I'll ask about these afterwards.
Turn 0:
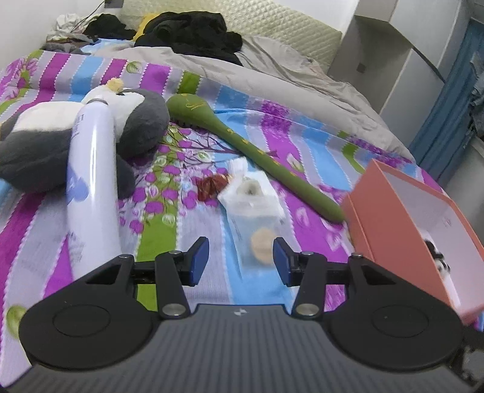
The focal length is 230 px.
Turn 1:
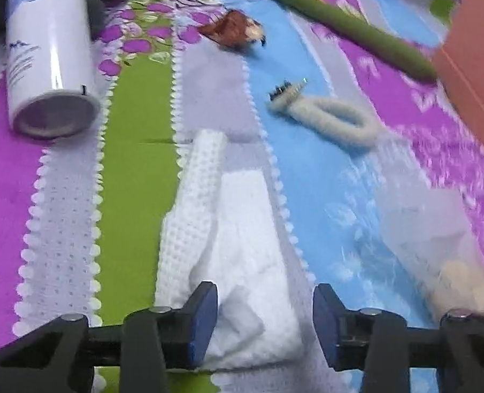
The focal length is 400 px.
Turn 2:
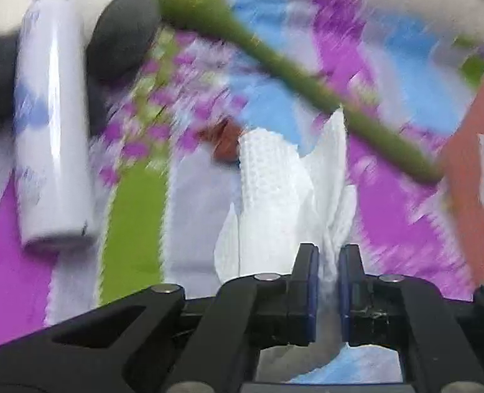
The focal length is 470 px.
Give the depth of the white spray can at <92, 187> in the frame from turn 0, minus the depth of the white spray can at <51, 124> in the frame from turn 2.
-13.3 centimetres
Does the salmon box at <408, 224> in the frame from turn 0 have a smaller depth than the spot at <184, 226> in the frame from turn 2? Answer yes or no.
Yes
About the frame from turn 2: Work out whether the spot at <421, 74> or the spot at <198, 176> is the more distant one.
The spot at <421, 74>
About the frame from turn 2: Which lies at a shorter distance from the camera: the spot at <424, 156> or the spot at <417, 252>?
The spot at <417, 252>
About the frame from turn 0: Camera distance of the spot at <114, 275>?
Around 7.8 centimetres
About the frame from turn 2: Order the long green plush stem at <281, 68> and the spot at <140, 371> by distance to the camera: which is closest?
The spot at <140, 371>
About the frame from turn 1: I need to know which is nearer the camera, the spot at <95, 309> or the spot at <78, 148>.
The spot at <95, 309>
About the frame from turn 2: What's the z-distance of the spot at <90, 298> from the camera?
Around 30.5 centimetres
